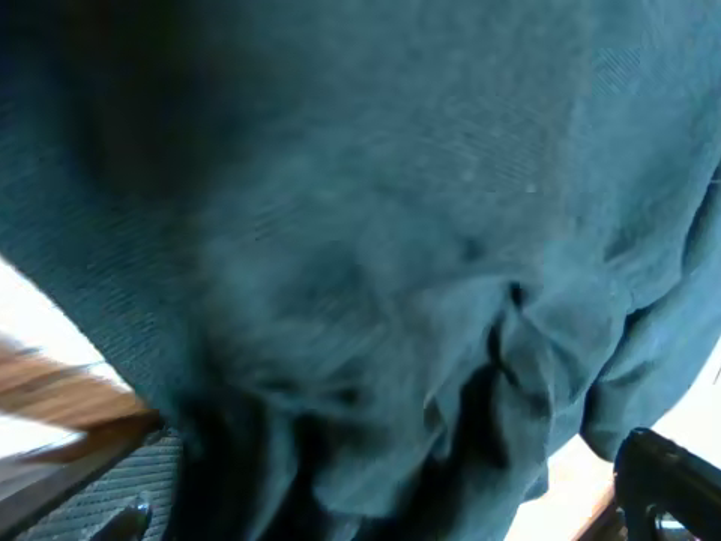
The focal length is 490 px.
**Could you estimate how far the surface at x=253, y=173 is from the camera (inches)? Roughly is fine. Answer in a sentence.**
From where the picture was taken, the surface at x=253, y=173 is about 3 inches away.

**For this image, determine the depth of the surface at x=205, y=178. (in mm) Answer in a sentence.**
From the viewpoint of this photo, the surface at x=205, y=178 is 76 millimeters away.

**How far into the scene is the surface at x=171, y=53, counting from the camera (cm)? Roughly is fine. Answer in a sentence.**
The z-distance from the camera to the surface at x=171, y=53 is 7 centimeters.

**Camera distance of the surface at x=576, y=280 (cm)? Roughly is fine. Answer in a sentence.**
The estimated depth of the surface at x=576, y=280 from the camera is 14 centimeters.

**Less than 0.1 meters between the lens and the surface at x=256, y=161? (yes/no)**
Yes.

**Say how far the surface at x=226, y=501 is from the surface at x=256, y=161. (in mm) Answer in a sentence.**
The surface at x=226, y=501 and the surface at x=256, y=161 are 69 millimeters apart.

